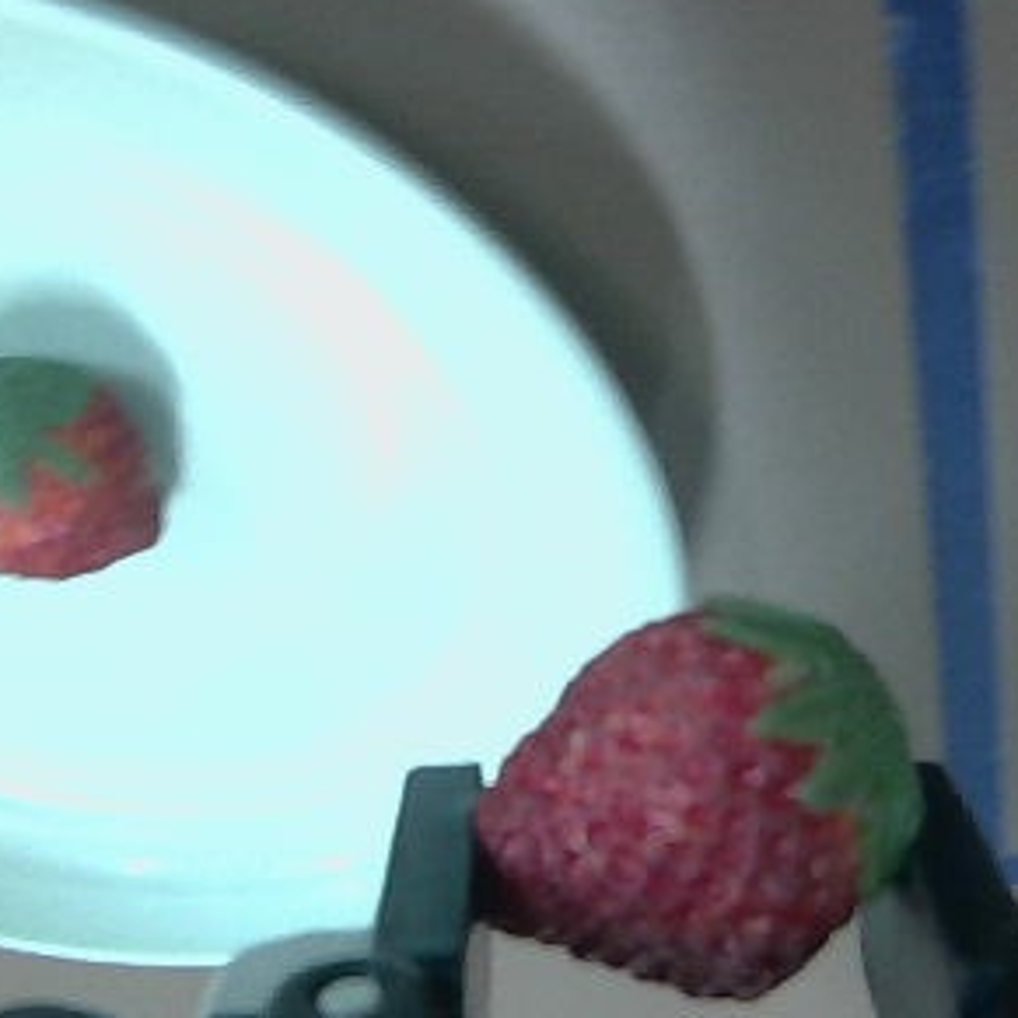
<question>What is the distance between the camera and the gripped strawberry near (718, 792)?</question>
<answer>approximately 5.0 inches</answer>
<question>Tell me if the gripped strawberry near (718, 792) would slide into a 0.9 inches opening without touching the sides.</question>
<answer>nope</answer>
